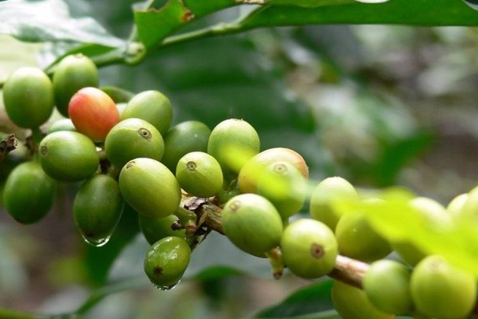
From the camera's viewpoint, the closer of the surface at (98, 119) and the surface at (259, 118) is the surface at (98, 119).
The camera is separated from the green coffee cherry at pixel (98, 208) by 24 centimetres.
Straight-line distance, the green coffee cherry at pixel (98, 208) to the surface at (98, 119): 2 centimetres.
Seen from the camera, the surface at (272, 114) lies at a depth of 37 centimetres.
